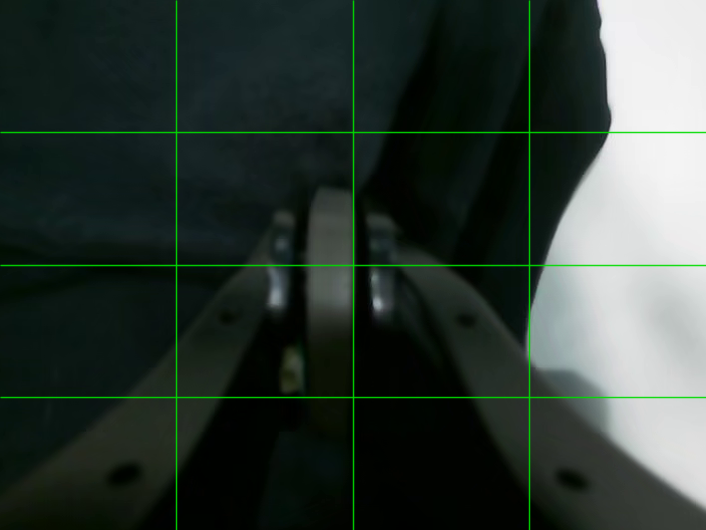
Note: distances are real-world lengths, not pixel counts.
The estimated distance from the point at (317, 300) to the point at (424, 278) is nineteen millimetres.
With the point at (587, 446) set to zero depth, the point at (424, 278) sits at thirty-three millimetres.
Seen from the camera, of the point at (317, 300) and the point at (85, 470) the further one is the point at (317, 300).
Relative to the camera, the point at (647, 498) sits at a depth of fifty-five millimetres.
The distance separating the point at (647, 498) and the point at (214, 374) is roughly fifty-two millimetres.
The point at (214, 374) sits seventy-three millimetres from the camera.
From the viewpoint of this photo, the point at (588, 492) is fifty-five millimetres away.
